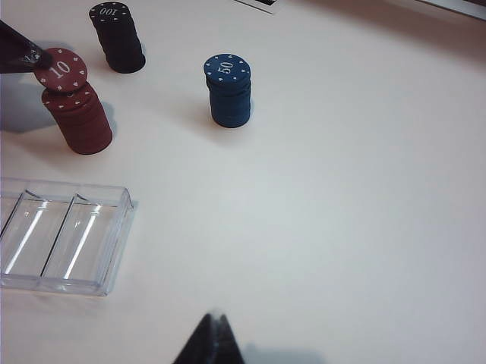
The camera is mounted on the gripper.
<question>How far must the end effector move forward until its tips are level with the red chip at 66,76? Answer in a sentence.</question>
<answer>Depth-wise, along the approach, the red chip at 66,76 lies in front of the fingers by 0.216 m.</answer>
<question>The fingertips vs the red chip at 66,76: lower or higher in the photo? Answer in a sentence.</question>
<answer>In the photo, the fingertips appear lower than the red chip at 66,76.</answer>
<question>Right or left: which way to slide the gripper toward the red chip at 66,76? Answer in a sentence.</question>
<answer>For alignment with the red chip at 66,76, the direction of travel is left.</answer>
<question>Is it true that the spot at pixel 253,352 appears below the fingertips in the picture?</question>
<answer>Yes.</answer>
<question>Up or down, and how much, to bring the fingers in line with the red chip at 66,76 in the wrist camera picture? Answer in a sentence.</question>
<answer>In the tool frame, the up-or-down offset from the tool line to the red chip at 66,76 is 0.008 m up.</answer>
